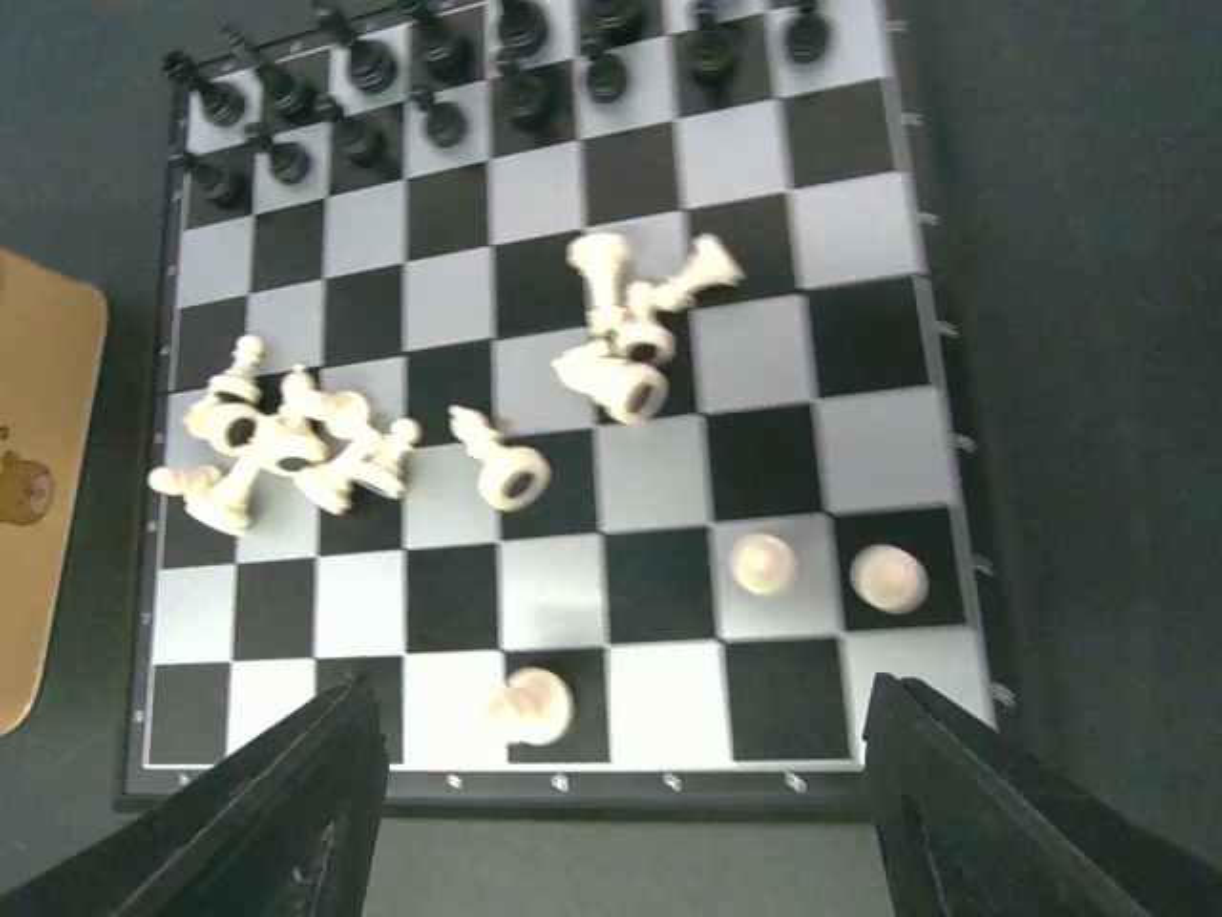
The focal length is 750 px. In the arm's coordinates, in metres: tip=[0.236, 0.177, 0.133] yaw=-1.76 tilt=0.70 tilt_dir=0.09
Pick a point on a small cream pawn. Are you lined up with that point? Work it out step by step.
Small cream pawn: at (531, 705)
Spot straight below the gripper: (718, 670)
Error right in the image ≈ -0.050 m
Error up in the image ≈ -0.010 m
Image right, in the arm's axes = (cos(yaw), sin(yaw)) = (cos(-1.76), sin(-1.76)) = (-0.188, -0.982)
Image up, in the arm's axes = (-sin(yaw), cos(yaw)) = (0.982, -0.188)
Move = error right × image right + error up × image up = -0.050 × (-0.188, -0.982) + (-0.010) × (0.982, -0.188) = (0.000, 0.051) m
Target = tip + move = (0.236, 0.177) + (0.000, 0.051) = (0.236, 0.228) m
Length of the move = √(0.000² + 0.051²) = 0.051 m
Lined up (within 0.02 m)? 0.051 ≥ 0.02, so no
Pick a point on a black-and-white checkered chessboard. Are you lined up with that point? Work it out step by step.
Black-and-white checkered chessboard: at (417, 281)
Spot straight below the gripper: (718, 670)
Error right in the image ≈ -0.095 m
Error up in the image ≈ 0.123 m
Image right, in the arm's axes = (cos(yaw), sin(yaw)) = (cos(-1.76), sin(-1.76)) = (-0.188, -0.982)
Image up, in the arm's axes = (-sin(yaw), cos(yaw)) = (0.982, -0.188)
Move = error right × image right + error up × image up = -0.095 × (-0.188, -0.982) + 0.123 × (0.982, -0.188) = (0.139, 0.070) m
Target = tip + move = (0.236, 0.177) + (0.139, 0.070) = (0.375, 0.247) m
Length of the move = √(0.139² + 0.070²) = 0.156 m
Lined up (within 0.02 m)? 0.156 ≥ 0.02, so no
